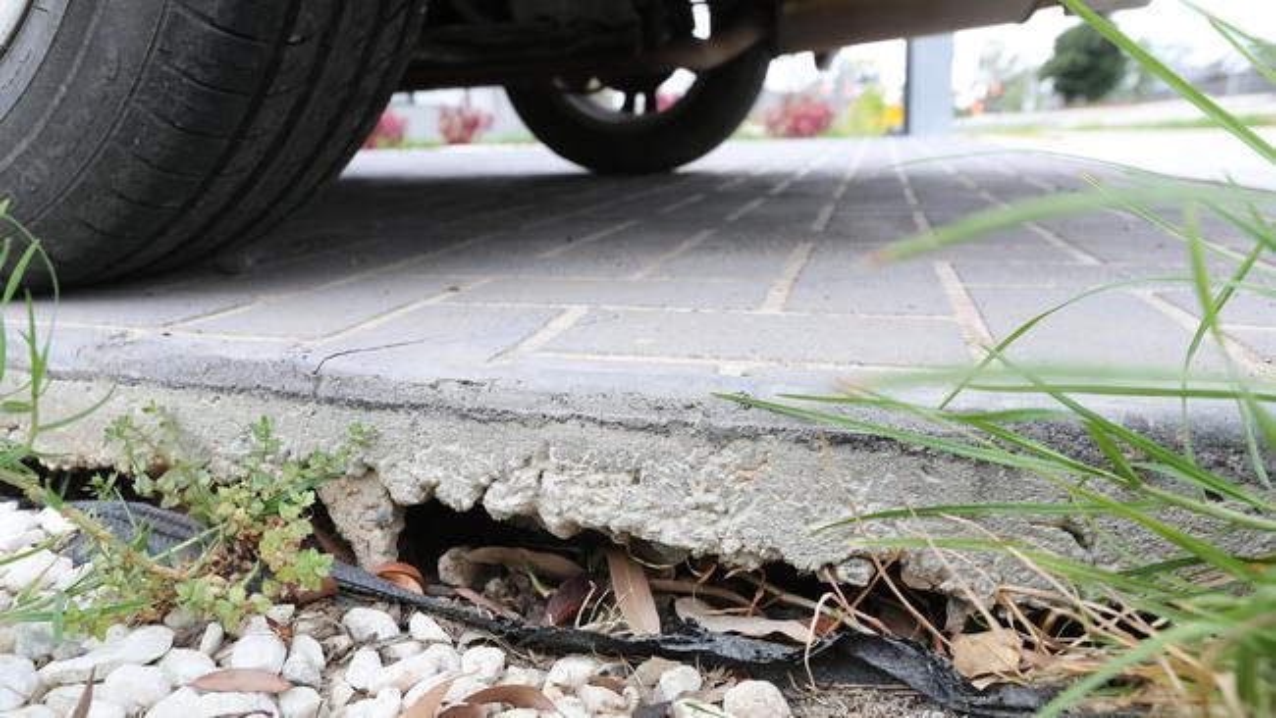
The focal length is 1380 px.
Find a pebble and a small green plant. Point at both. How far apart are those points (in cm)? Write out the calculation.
Pebble: pixel (112, 656), depth ≈ 54.5 cm
Small green plant: pixel (232, 512), depth ≈ 57.6 cm
Gap in the image plane ≈ 6.5 cm
Depth gap = 57.6 - 54.5 = 3.1 cm
Distance = √(gap in the image plane² + depth gap²) = √(6.5² + 3.1²) = 7.2 cm
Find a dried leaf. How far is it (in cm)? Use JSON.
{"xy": [741, 622], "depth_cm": 56.8}
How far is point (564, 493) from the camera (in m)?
0.56
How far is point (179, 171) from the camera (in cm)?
70.9
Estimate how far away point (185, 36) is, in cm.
66.8
